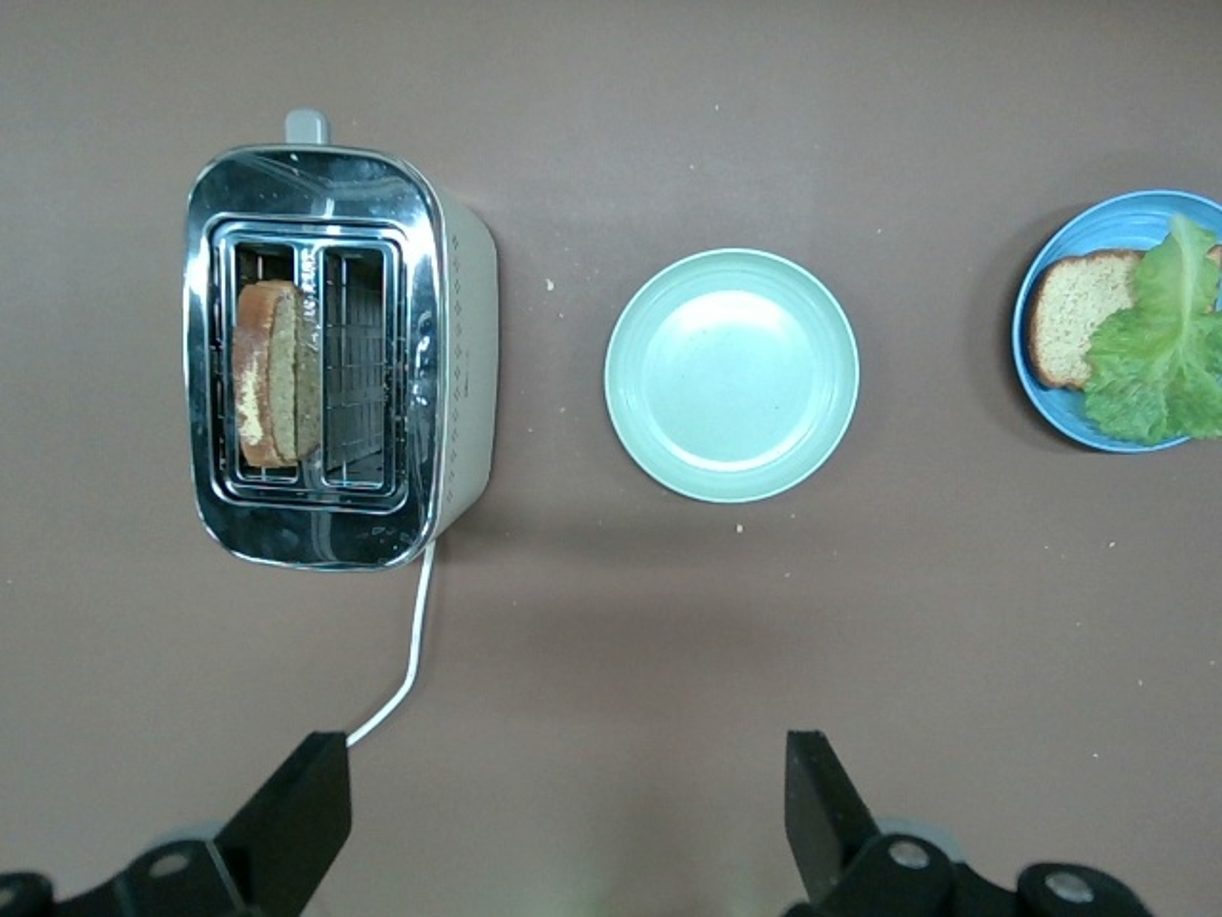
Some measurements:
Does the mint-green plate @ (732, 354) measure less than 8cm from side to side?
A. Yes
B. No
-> B. No
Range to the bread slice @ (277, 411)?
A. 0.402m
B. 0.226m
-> A. 0.402m
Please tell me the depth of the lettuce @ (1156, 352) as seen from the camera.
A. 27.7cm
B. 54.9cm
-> B. 54.9cm
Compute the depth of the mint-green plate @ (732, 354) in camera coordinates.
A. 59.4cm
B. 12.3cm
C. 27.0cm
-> A. 59.4cm
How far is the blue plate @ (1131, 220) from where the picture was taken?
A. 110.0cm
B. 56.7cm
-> B. 56.7cm
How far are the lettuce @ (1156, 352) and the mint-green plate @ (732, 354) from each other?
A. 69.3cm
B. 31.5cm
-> B. 31.5cm
